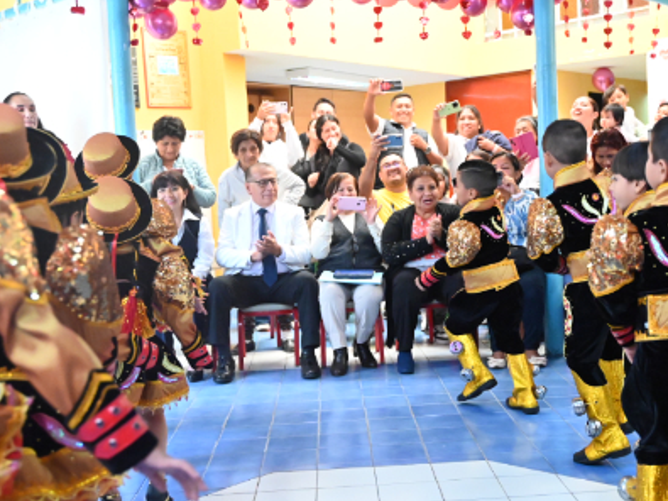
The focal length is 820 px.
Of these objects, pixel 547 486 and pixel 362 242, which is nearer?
pixel 547 486

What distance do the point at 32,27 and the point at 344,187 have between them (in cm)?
210

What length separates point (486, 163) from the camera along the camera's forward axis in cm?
389

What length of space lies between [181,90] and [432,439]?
7.24m

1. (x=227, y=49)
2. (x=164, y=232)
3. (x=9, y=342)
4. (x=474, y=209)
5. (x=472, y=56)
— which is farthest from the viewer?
(x=472, y=56)

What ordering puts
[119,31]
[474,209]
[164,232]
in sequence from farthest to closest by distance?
1. [119,31]
2. [474,209]
3. [164,232]

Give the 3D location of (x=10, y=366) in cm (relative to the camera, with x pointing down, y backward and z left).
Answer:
(21, -156, 60)

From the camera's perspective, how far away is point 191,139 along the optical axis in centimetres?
991

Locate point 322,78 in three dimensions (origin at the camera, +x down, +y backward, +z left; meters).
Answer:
(-2.50, -11.98, 0.17)

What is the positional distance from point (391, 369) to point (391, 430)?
53.7 inches

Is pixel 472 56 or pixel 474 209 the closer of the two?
pixel 474 209

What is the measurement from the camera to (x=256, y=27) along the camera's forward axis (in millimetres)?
9863

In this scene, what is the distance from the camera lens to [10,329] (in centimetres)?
130

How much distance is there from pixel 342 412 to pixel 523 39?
9669 millimetres

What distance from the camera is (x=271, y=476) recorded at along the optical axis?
10.6ft

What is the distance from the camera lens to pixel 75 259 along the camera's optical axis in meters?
1.64

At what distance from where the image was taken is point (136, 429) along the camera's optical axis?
52.6 inches

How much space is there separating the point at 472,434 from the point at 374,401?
820 millimetres

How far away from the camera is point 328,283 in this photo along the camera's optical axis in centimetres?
530

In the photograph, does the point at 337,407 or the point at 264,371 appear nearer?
the point at 337,407

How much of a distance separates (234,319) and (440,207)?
2.70 metres

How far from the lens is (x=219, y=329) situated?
513 centimetres

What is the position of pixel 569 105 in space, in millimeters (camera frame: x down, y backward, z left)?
(-2319, -13015, -3772)
